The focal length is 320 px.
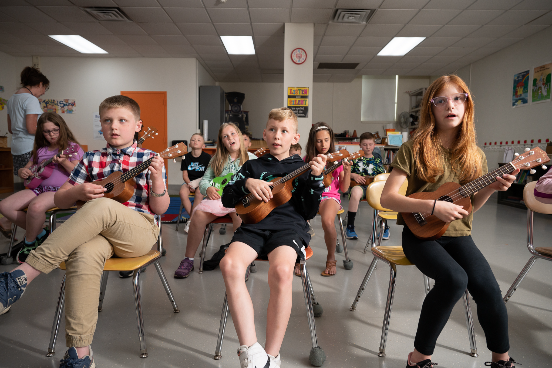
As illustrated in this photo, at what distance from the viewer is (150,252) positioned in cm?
139

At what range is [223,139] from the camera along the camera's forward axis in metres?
2.42

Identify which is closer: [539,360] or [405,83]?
[539,360]

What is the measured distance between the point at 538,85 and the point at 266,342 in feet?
19.7

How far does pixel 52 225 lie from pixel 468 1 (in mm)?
4943

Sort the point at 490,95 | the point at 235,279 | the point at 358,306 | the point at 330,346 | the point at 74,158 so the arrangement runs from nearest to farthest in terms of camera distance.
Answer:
the point at 235,279 < the point at 330,346 < the point at 358,306 < the point at 74,158 < the point at 490,95

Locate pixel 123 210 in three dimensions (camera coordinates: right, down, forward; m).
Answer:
(-0.60, 0.11, 1.26)

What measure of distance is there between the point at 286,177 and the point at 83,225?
0.79 meters

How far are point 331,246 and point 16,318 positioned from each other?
67.3 inches

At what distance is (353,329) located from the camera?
4.74 feet

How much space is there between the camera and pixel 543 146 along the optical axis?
4891mm

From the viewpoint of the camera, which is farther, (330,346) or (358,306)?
(358,306)

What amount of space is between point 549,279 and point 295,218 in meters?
1.80

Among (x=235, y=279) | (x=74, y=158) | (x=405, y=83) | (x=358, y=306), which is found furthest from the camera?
(x=405, y=83)

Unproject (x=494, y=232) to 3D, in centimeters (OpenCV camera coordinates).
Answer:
(225, 50, 333)

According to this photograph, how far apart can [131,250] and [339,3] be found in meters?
4.05

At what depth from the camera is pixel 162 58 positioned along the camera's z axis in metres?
6.49

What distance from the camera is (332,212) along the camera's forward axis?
7.12 feet

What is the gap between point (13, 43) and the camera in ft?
18.5

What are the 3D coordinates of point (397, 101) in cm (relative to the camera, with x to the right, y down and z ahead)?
(313, -213, 834)

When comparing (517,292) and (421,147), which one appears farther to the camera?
(517,292)

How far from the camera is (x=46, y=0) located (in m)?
4.07

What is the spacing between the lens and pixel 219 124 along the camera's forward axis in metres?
6.78
